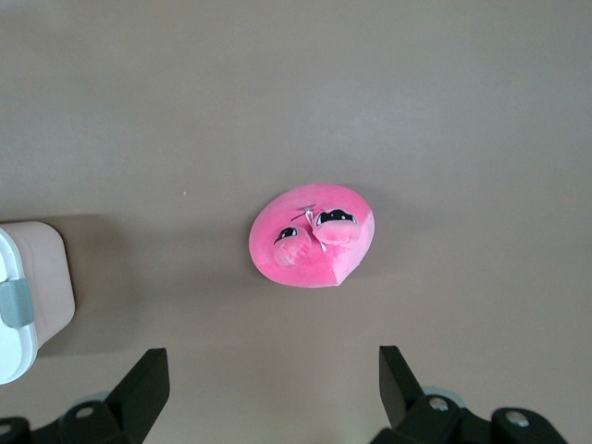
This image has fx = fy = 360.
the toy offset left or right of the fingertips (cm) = right by 3.3
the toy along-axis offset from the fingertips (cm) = 28.6
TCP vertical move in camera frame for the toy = up
